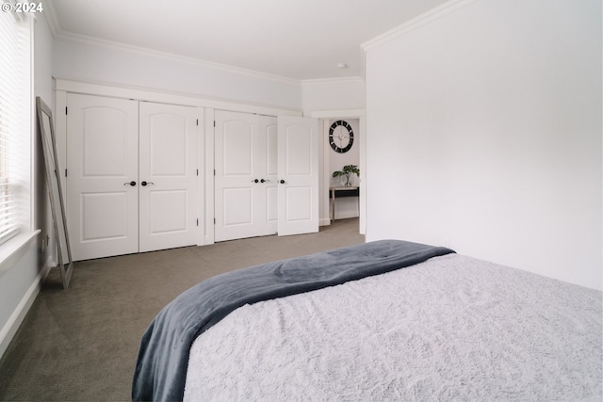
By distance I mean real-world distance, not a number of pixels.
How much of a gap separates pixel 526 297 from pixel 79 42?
4.55m

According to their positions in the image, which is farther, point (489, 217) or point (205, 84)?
point (205, 84)

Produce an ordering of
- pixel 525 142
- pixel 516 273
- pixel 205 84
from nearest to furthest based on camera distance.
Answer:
1. pixel 516 273
2. pixel 525 142
3. pixel 205 84

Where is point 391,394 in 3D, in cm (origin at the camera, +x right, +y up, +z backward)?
(18, -38, -63)

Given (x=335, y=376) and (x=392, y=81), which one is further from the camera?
(x=392, y=81)

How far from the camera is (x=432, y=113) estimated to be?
3.10 m

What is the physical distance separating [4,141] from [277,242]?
3.10 m

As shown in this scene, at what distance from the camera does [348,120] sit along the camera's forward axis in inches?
280

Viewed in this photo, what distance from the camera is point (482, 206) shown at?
2.70 metres

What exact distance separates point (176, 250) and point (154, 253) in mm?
263

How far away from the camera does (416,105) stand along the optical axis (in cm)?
326

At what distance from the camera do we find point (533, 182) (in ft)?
7.73

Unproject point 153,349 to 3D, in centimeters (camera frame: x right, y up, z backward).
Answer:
(-56, -56, -121)

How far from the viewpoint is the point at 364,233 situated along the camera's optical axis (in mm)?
5164

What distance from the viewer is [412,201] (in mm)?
3338

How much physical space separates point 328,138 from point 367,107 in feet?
8.81

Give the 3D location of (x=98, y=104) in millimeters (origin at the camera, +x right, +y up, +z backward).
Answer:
(-2312, 1094, -3656)

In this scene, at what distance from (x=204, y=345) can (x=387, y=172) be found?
309 cm

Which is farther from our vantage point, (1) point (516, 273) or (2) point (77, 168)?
(2) point (77, 168)

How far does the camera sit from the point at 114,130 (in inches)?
147

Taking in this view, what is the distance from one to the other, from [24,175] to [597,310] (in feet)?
10.8

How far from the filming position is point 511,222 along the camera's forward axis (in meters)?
2.51

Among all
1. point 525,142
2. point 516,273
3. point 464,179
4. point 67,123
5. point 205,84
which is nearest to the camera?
point 516,273
